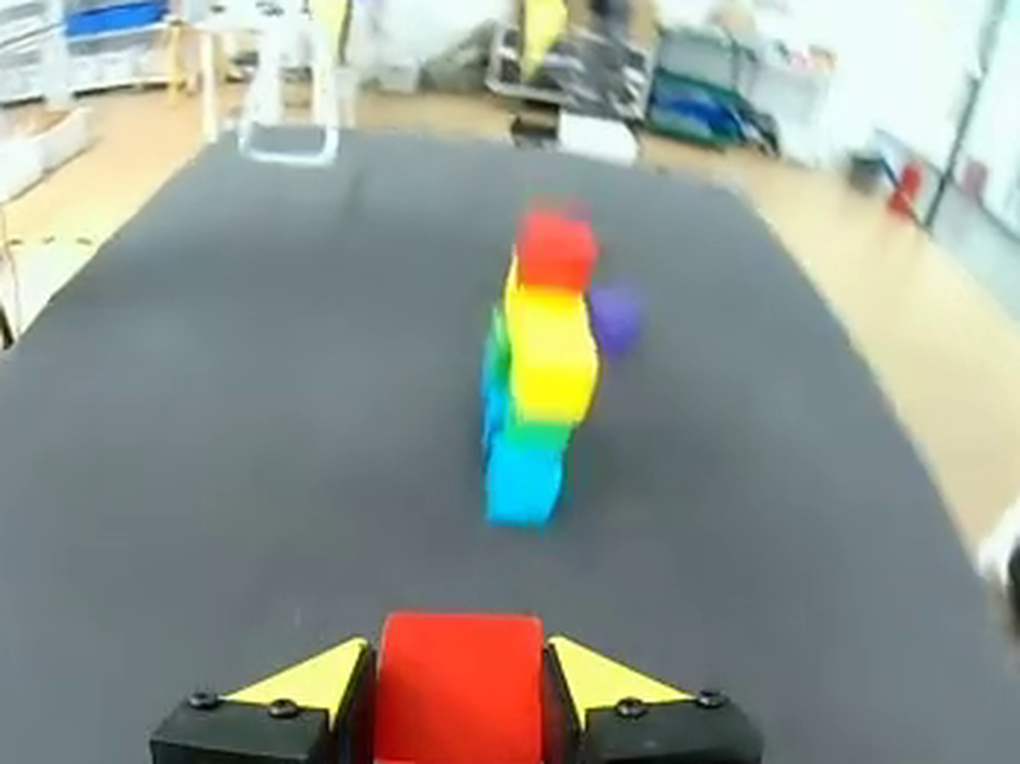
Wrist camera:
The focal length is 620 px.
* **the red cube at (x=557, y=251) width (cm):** 3.7
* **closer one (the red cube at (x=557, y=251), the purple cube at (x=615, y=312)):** red cube
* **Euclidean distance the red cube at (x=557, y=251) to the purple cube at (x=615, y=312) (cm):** 14.3
